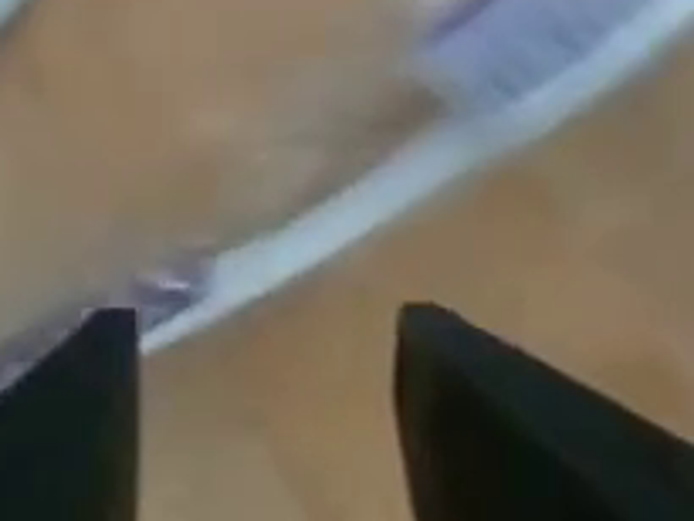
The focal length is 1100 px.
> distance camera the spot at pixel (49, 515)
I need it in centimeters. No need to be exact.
6 centimeters.
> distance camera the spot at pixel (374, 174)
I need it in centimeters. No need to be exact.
14 centimeters.
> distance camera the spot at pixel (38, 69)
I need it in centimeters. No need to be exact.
15 centimeters.
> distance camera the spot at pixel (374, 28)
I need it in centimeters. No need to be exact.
14 centimeters.
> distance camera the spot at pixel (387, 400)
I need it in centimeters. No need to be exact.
15 centimeters.
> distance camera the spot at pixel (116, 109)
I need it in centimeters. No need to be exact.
15 centimeters.
